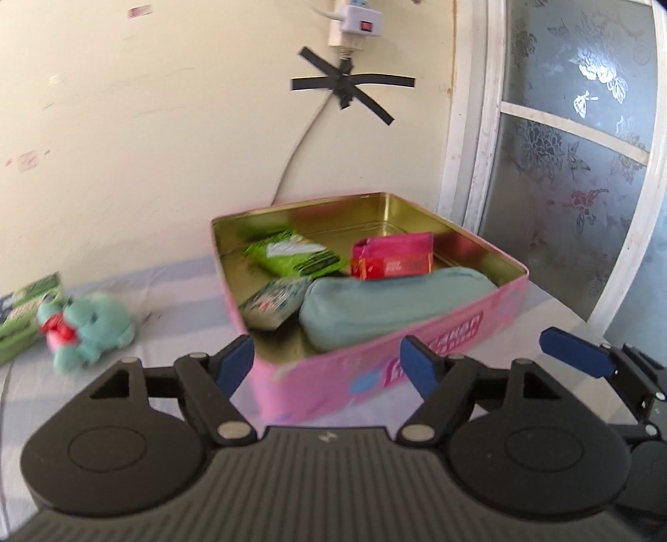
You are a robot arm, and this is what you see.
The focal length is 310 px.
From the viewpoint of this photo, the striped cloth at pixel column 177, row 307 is 346mm away.
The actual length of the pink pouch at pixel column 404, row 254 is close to 97mm.
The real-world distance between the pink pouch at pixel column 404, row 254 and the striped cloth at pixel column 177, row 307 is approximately 275mm.
